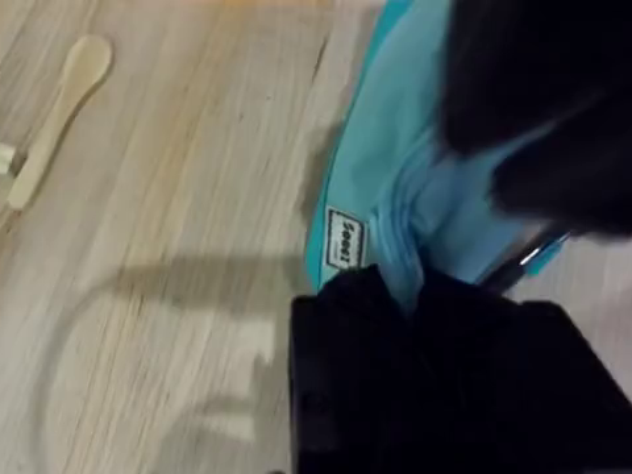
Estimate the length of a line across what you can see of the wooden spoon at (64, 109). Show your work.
Real size ~ 11.3 cm
Edge pixels: (14, 210), (102, 36)
Apparent size = sqrt((102 - 14)**2 + (210 - 36)**2) = 195 px
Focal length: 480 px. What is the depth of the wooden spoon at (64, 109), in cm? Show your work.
Distance = focal length * real size / apparent size = 480 * 11.3 / 195 = 27.8 cm
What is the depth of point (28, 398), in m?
0.253
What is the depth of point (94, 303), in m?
0.261
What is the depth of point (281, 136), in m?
0.275
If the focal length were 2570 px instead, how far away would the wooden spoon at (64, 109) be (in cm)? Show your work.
Distance = focal length * real size / apparent size = 2570 * 11.3 / 195 = 148.9 cm
